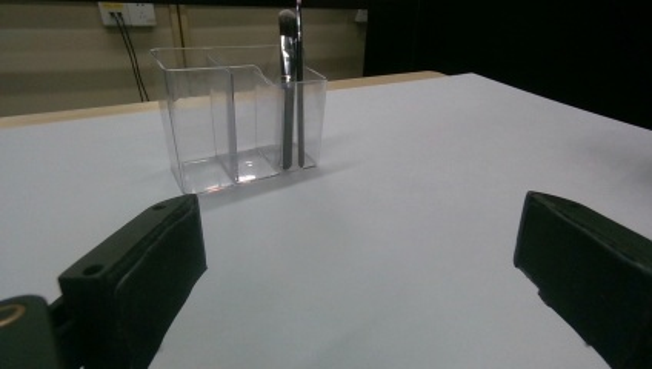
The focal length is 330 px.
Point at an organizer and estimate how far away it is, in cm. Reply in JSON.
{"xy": [229, 105], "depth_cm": 24.4}
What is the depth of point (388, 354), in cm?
17.4
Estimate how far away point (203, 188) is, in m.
0.268
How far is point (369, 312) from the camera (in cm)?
19.4
